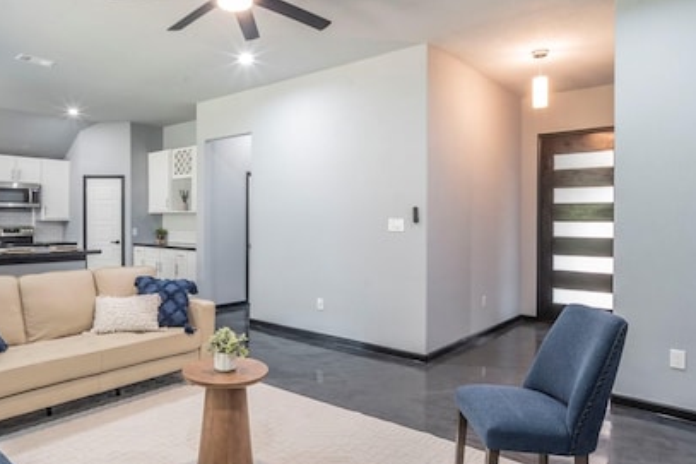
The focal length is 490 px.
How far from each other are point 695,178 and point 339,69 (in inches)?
122

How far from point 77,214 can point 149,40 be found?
4763mm

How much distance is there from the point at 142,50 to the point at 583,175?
206 inches

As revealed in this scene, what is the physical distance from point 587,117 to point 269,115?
3778 mm

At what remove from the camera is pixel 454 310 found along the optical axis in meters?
5.12

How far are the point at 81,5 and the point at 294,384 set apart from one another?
3.33 meters

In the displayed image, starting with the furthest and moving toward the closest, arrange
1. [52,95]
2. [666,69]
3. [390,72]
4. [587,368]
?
[52,95]
[390,72]
[666,69]
[587,368]

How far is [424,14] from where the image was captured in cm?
391

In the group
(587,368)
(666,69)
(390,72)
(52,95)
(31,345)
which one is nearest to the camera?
(587,368)

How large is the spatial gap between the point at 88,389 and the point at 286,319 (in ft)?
9.02

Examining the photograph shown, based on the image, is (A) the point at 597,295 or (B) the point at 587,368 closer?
(B) the point at 587,368

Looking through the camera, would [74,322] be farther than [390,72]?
No

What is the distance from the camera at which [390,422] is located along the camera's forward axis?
130 inches

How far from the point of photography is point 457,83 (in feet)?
16.8

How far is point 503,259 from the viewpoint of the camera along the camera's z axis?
6247mm

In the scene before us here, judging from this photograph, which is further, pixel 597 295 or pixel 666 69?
pixel 597 295

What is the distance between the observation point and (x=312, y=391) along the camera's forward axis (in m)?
3.79

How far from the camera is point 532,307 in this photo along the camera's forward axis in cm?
679

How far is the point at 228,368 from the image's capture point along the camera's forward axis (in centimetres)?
250

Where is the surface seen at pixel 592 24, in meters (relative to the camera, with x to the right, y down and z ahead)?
(1.95, -1.70, 4.38)

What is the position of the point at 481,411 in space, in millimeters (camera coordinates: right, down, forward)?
(591, 827, 2414)

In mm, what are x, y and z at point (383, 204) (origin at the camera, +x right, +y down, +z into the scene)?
(310, -270, 4870)

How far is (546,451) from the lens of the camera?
2.29 metres
